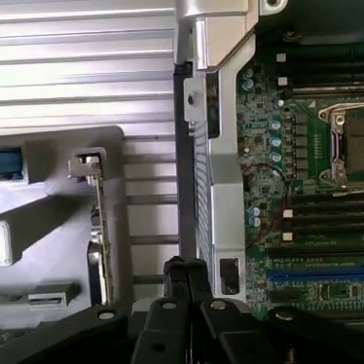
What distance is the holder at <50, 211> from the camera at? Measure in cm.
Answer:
Approx. 32.2 centimeters
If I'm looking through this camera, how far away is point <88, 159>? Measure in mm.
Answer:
Approx. 319 millimeters
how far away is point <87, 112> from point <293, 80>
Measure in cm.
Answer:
Approx. 19.4 centimeters
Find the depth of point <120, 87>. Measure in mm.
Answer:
Approx. 364 millimeters
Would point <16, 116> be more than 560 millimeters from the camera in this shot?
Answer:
No
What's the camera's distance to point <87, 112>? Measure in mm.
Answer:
Approx. 364 millimeters
